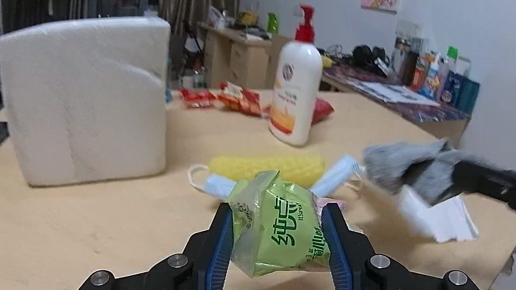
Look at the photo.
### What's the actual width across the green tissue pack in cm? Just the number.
3.5

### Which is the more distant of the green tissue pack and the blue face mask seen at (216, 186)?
blue face mask

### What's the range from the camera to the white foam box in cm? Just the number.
18.9

